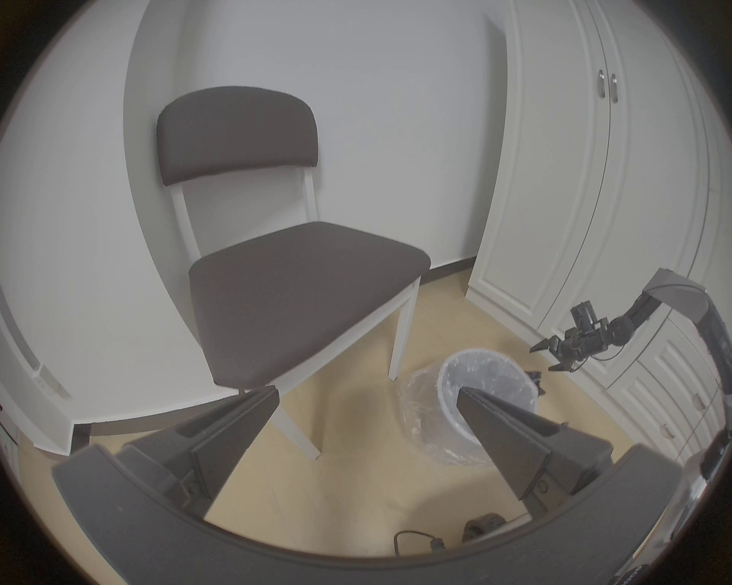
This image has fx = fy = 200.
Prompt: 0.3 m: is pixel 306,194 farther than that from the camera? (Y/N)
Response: Y

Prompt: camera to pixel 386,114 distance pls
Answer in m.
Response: Its depth is about 0.516 m.

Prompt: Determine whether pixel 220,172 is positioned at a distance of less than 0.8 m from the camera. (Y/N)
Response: Y

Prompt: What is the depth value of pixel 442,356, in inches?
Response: The depth is 27.4 in.

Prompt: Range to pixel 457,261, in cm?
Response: The camera is 117.3 cm from pixel 457,261.

